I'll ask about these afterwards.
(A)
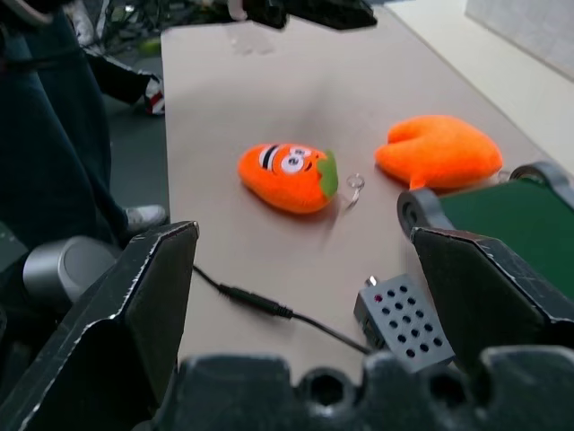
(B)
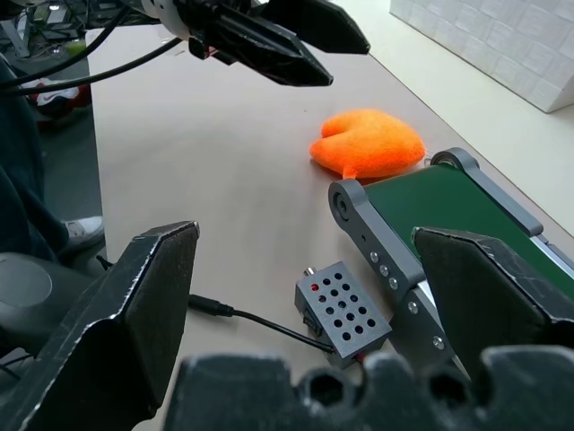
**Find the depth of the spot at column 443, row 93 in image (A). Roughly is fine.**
17 inches

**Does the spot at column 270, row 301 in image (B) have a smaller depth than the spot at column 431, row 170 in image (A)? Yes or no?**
yes

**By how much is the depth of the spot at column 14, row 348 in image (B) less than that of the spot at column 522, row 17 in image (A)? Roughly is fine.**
6 inches

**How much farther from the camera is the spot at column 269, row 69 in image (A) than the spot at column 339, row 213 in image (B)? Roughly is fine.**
9 inches

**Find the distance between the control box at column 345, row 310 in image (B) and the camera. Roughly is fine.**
9 inches

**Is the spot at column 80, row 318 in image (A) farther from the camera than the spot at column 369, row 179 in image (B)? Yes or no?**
no

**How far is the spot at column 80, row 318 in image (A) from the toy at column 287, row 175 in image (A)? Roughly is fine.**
10 inches

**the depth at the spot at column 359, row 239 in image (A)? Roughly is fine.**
12 inches

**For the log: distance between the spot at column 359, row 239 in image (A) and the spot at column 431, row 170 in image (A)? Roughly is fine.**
3 inches

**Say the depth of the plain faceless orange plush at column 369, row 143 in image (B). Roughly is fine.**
13 inches

